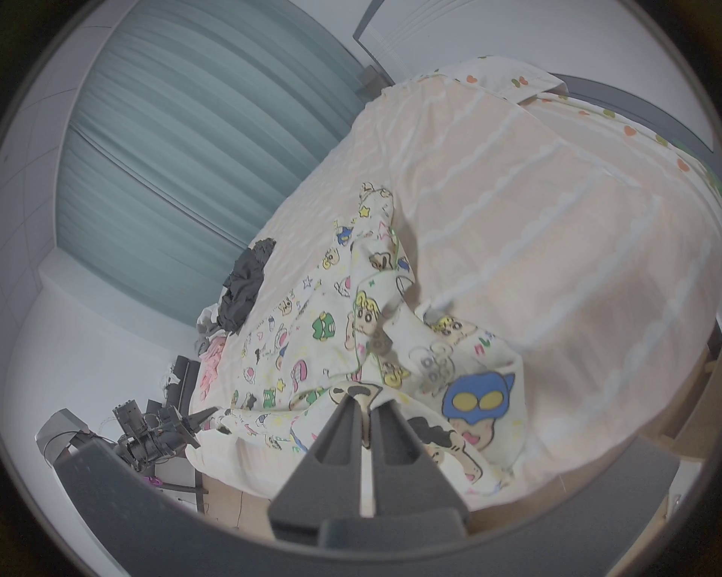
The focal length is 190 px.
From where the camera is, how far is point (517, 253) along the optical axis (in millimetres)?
157

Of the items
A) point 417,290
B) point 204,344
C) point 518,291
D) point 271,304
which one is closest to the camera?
point 518,291

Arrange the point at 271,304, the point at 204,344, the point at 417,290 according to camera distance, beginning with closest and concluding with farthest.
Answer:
the point at 417,290
the point at 271,304
the point at 204,344

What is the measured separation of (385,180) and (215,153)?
154.6 cm

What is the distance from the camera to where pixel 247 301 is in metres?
0.613

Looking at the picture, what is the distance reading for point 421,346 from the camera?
16.1cm

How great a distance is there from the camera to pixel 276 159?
123.5 cm

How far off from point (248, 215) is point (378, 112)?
1.478 metres

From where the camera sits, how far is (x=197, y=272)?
1652 mm

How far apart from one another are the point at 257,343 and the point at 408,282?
16.35 inches

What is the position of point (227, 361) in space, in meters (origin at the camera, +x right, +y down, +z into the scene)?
(-0.474, 0.257, 0.587)

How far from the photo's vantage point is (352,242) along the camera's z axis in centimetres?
32.3

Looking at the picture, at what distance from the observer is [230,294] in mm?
711

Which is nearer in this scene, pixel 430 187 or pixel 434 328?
pixel 434 328

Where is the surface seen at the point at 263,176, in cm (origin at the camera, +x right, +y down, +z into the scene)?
(-76.0, -88.2, 129.3)

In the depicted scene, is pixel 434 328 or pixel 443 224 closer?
pixel 434 328

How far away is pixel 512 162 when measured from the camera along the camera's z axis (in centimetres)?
18.2

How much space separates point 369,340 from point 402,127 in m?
0.403

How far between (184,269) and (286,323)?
2.055 meters

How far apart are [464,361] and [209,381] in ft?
3.045

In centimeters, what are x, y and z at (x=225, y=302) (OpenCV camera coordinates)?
(-54.2, 5.3, 68.2)

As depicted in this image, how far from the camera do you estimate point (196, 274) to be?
1.658 m

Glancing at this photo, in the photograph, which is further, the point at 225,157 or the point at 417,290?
the point at 225,157
